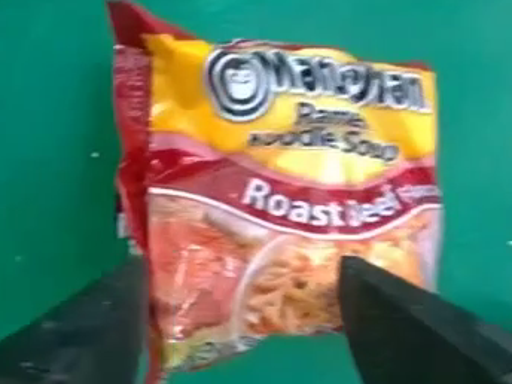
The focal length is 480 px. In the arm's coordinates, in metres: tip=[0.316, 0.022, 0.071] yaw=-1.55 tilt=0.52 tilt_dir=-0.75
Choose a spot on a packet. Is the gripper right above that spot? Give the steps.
Packet: pixel (279, 203)
Spot straight below the gripper: (201, 262)
Offset right in the picture ≈ 0.024 m
Offset up in the picture ≈ 0.016 m
Picture right, in the arm's axes = (cos(yaw), sin(yaw)) = (cos(-1.55), sin(-1.55)) = (0.021, -1.000)
Picture up, in the arm's axes = (-sin(yaw), cos(yaw)) = (1.000, 0.021)
Move = offset right · picture right + offset up · picture up = 0.024 · (0.021, -1.000) + 0.016 · (1.000, 0.021) = (0.017, -0.024) m
Target = tip + move = (0.316, 0.022) + (0.017, -0.024) = (0.333, -0.002) m
Distance to move = √(0.017² + (-0.024)²) = 0.029 m
Lined up (within 0.02 m)? 0.029 ≥ 0.02, so no
